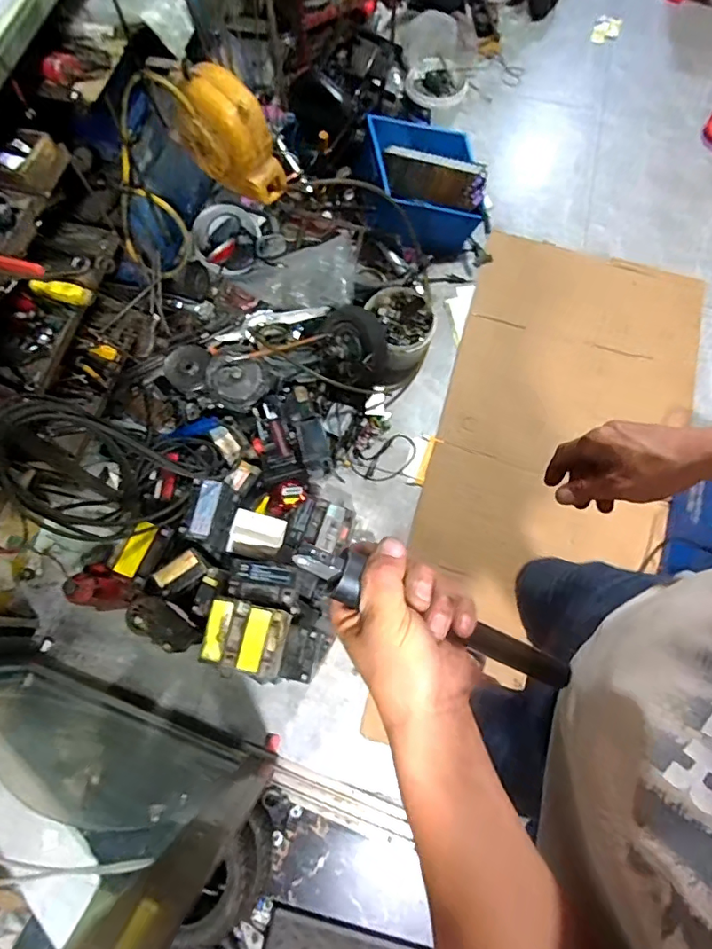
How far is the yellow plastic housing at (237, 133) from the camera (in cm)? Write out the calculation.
Edge pixels: (186, 72), (277, 200)
True size across the line of sight ≈ 37.5 cm
Size in pixels = √((277 - 186)² + (200 - 72)²) = 157 px
Focal length ≈ 510 px
Distance from the camera = focal length × true size / size in pixels = 510 × 37.5 / 157 = 121.8 cm
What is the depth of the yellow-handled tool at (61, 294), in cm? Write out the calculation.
Edge pixels: (28, 282), (93, 300)
True size across the line of sight ≈ 13.1 cm
Size in pixels = √((93 - 28)² + (300 - 282)²) = 67 px
Distance from the camera = focal length × true size / size in pixels = 510 × 13.1 / 67 = 99.7 cm
